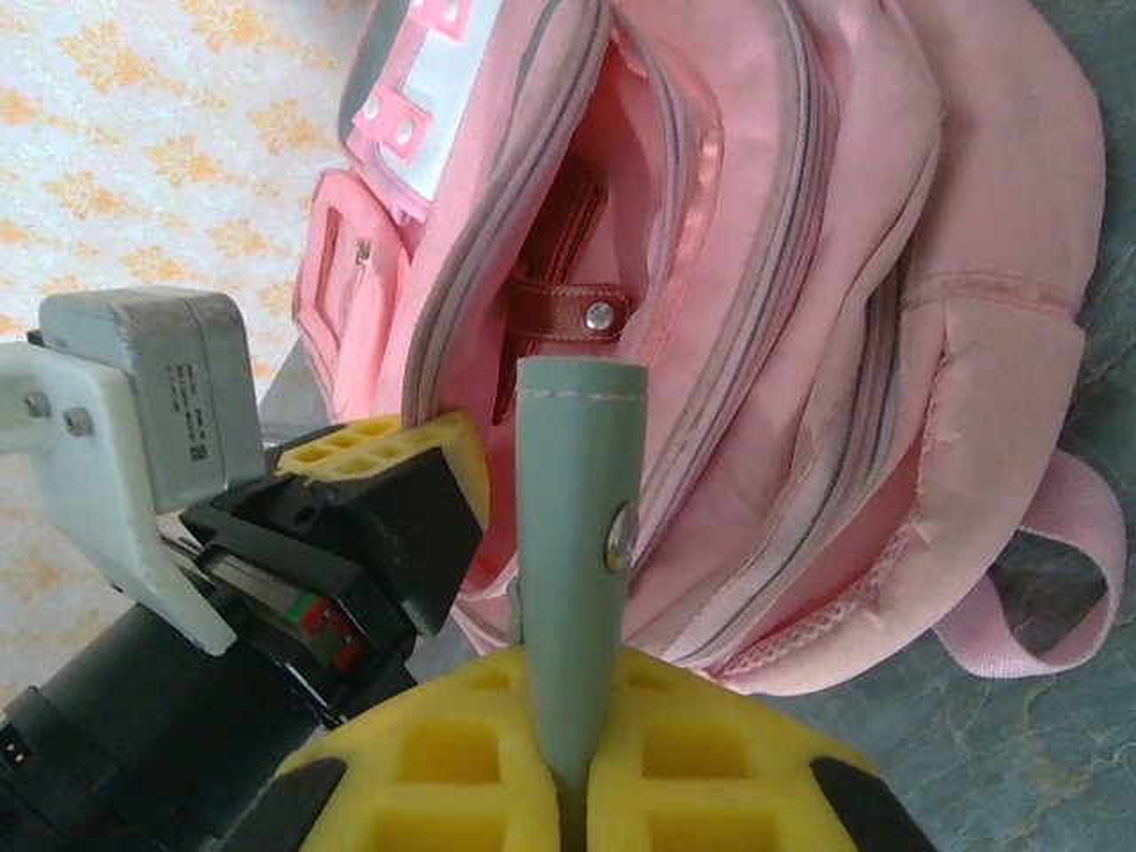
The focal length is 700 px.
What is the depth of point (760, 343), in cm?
17.5
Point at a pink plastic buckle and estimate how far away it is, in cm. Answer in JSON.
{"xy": [387, 119], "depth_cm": 33.8}
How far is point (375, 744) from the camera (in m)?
0.066
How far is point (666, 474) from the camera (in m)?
0.190
